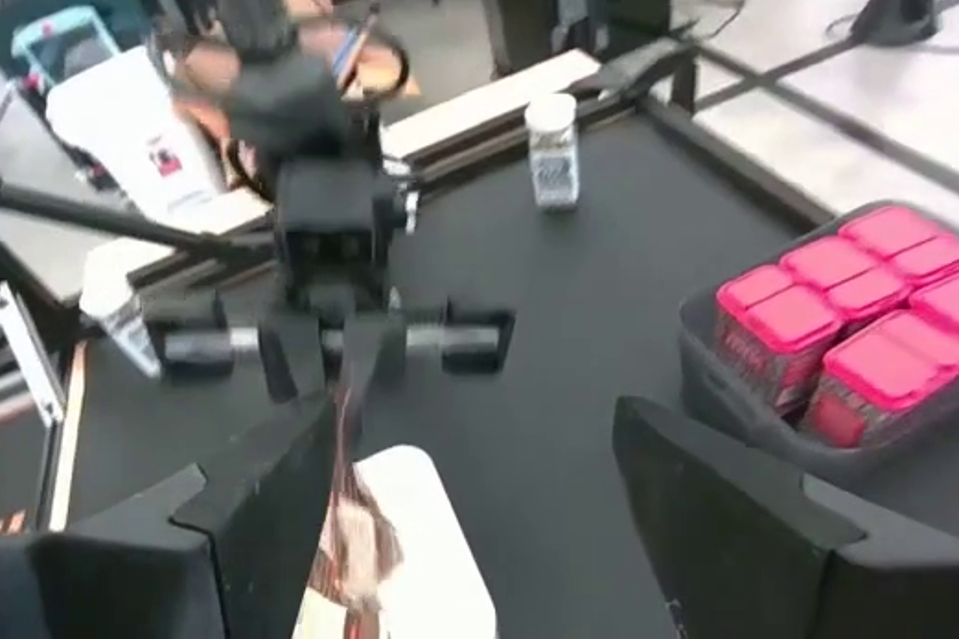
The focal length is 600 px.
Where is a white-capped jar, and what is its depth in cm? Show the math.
Position in the image: (551, 115)
Edge pixels: (549, 94), (555, 208)
Apparent size = √((555 − 549)² + (208 − 94)²) = 114 px
Actual size ≈ 11.5 cm
Depth = focal length × actual size / apparent size = 600 × 11.5 / 114 = 60.5 cm
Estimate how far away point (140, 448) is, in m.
0.554
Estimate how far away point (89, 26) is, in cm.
235.0
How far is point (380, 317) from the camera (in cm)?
28.8
